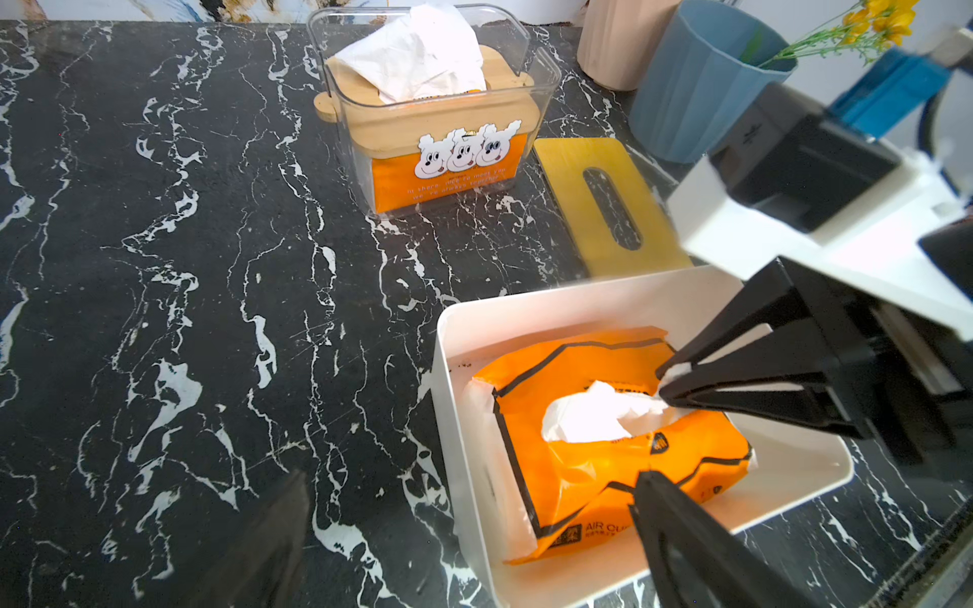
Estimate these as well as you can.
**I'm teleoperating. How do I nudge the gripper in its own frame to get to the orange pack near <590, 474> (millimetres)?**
Measured from the fingertips in the end effector's frame, the orange pack near <590, 474> lies 53 mm right, 51 mm down and 43 mm forward.

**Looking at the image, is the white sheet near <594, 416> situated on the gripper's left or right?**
Hmm, right.

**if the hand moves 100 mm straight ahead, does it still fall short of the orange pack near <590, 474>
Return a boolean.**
false

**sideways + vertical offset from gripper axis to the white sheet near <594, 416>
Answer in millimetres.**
It's 58 mm right and 35 mm down in the gripper's frame.

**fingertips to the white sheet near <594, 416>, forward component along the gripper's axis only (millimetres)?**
60 mm ahead.

